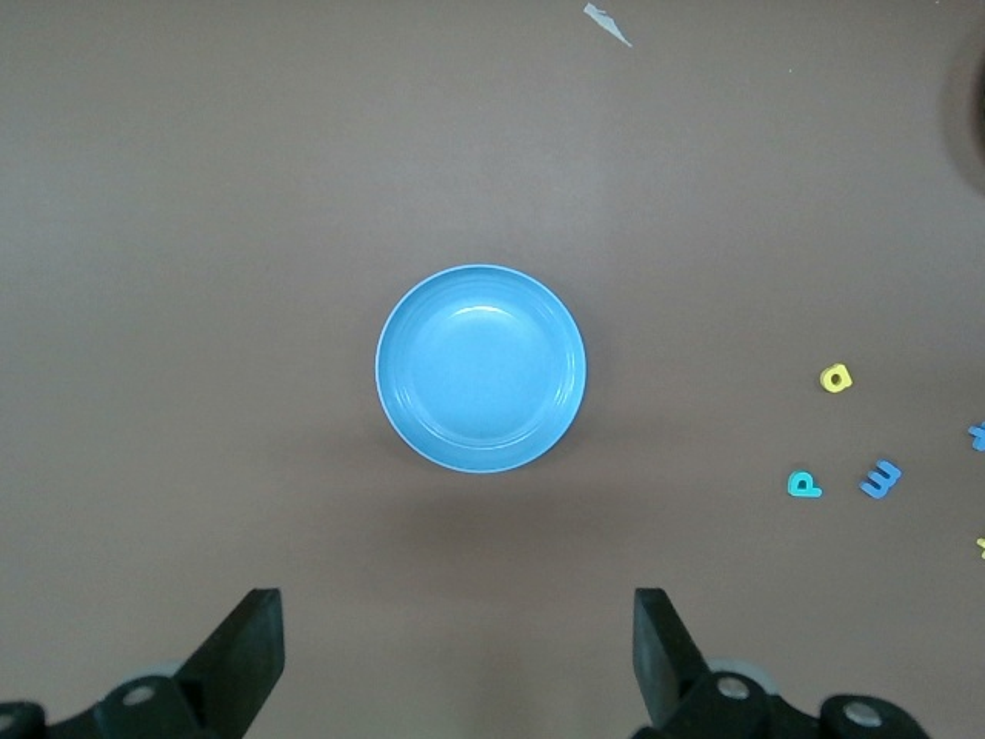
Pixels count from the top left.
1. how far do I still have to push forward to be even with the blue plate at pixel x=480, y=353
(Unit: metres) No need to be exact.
0.42 m
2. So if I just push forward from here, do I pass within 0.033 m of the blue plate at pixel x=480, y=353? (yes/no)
no
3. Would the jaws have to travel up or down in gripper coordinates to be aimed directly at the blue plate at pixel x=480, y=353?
up
